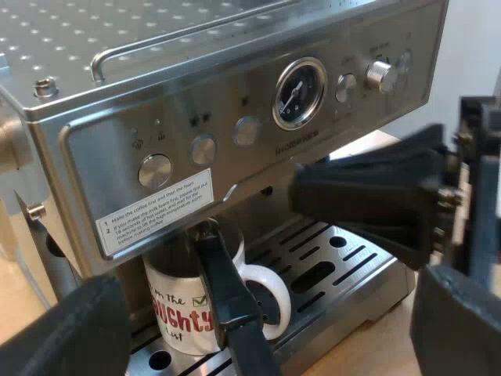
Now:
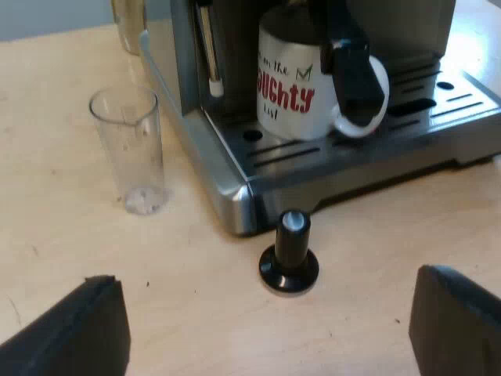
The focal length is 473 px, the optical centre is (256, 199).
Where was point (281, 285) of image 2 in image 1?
out of view
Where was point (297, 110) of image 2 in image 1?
[202, 330]
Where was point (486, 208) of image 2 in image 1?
[410, 363]
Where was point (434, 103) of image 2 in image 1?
[332, 267]
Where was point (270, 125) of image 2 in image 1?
[177, 344]
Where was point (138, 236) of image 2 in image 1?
out of view
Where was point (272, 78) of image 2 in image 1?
[168, 307]
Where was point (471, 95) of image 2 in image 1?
[364, 246]
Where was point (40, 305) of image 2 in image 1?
out of view
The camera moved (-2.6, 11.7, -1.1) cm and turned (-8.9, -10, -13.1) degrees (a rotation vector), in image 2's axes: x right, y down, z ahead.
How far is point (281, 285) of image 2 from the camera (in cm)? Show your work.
In image 1: out of view, so can't triangulate
Depth ≈ 38.0 cm
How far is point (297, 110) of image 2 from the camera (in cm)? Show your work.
In image 1: (202, 330)
Lens distortion: small
Without the rotation = (202, 330) rotated by (8.9, 10, 13.1) degrees = (266, 248)
Disparity in y = 248 - 110 = 138 px
Pixels from centre = 248 - 199 = 49 px
Depth = (focal length × move down - pixels from centre × move ahead) / disparity = (473 × 11.7 - 49 × (-1.1)) / 138 = (5534.1 - (-53.9)) / 138 = 5588 / 138 = 40.5 cm
